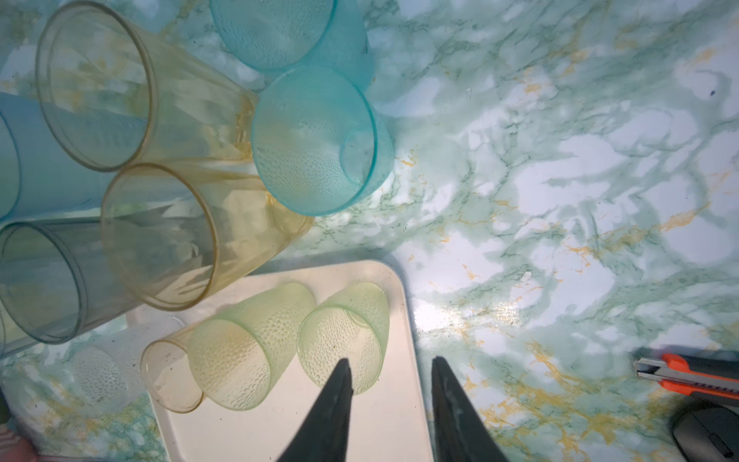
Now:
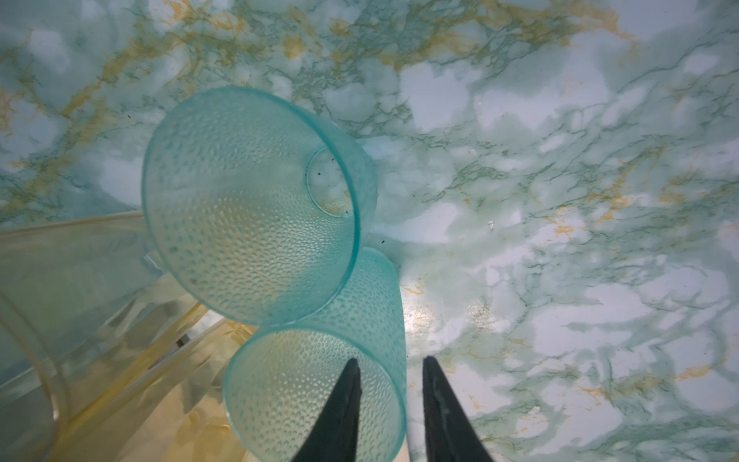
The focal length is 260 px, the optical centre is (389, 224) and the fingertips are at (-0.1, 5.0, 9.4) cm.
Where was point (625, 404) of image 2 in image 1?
[614, 262]
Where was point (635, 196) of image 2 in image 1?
[591, 48]
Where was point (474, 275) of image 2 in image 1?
[459, 141]
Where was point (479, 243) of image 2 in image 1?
[460, 111]
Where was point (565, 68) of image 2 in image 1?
out of view
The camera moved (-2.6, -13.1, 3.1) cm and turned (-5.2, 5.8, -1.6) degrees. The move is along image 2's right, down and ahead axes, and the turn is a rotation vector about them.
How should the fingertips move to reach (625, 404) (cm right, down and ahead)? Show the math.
Same point in image 1: (614, 262)
Lens distortion: small
Without the rotation = (614, 262) rotated by (5.2, -5.8, 1.6) degrees = (569, 242)
Disparity in y = 242 - 404 = -162 px
Pixels from centre = 242 - 224 = 18 px
Depth = (focal length * move down - pixels from centre * move ahead) / disparity = (260 * (-13.1) - 18 * 3.1) / (-162) = (-3406 - 55.8) / (-162) = -3461.8 / (-162) = 21.4 cm
Right of the camera ≈ 19.4 cm
Down from the camera ≈ 14.0 cm
From the fingertips = (right, down, depth) - fingertips = (19.4, 14.0, 21.4) - (-0.1, 5.0, 9.4) = (19.5, 9.0, 12.0) cm
Between the fingers? no
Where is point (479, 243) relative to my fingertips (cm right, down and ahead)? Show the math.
Same point in image 1: (460, 111)
Lens distortion: small
Without the rotation = (460, 111) rotated by (5.2, -5.8, 1.6) degrees = (438, 87)
Disparity in y = 87 - 243 = -156 px
Pixels from centre = 87 - 224 = -137 px
Depth = (focal length * move down - pixels from centre * move ahead) / disparity = (260 * (-13.1) - (-137) * 3.1) / (-156) = (-3406 - (-424.7)) / (-156) = -2981.3 / (-156) = 19.1 cm
Right of the camera = (x - centre x) * depth / focal length = (479 - 389) * 19.1 / 260 = 6.6 cm
Down from the camera = (y - centre y) * depth / focal length = (243 - 224) * 19.1 / 260 = 1.4 cm
From the fingertips = (right, down, depth) - fingertips = (6.6, 1.4, 19.1) - (-0.1, 5.0, 9.4) = (6.7, -3.6, 9.7) cm
Between the fingers? no
